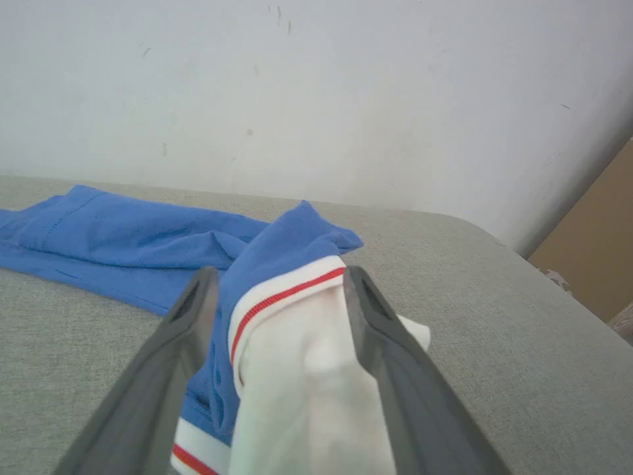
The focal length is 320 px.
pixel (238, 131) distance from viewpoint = 491 millimetres
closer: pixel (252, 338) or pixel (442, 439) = pixel (442, 439)
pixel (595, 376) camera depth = 321 millimetres
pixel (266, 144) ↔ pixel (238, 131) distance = 50 millimetres
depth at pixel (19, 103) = 361 millimetres
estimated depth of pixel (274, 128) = 511 millimetres
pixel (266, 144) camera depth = 521 millimetres
